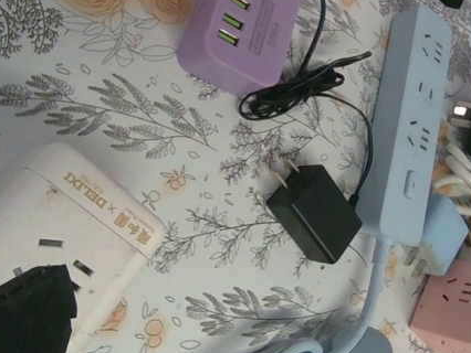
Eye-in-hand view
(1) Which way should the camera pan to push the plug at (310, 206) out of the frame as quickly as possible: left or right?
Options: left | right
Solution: left
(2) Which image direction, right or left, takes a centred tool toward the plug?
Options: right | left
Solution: right
